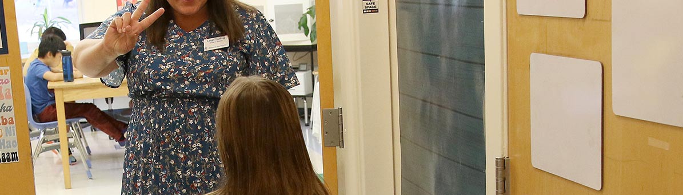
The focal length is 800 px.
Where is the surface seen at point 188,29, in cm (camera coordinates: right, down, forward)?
(-42, -19, 218)

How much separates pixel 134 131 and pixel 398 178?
2.48 feet

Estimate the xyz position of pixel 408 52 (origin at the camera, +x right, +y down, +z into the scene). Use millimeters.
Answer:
(175, -119, 2127)

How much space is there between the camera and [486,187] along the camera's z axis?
1691mm

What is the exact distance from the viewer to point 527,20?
4.51ft

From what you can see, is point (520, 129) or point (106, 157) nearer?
point (520, 129)

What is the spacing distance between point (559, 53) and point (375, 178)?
42.5 inches

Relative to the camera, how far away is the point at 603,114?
123 centimetres

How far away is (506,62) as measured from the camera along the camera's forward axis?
1452mm

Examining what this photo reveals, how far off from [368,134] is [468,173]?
0.46 metres

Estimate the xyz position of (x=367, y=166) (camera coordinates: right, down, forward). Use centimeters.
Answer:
(7, 19, 229)

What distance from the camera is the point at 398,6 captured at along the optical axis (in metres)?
2.16

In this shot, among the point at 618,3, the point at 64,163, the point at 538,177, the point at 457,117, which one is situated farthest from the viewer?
the point at 64,163

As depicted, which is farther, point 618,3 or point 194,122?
point 194,122

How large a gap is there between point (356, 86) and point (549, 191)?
0.91 metres

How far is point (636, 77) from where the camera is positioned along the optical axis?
114cm

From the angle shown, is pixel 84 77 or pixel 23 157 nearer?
pixel 23 157

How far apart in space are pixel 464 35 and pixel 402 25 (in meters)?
0.38

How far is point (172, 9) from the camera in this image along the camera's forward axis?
2186mm

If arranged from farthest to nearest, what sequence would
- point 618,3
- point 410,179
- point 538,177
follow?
1. point 410,179
2. point 538,177
3. point 618,3

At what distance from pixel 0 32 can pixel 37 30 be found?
6.38 metres

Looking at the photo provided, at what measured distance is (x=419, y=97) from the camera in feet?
6.88

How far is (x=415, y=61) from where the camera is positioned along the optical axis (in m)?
2.09
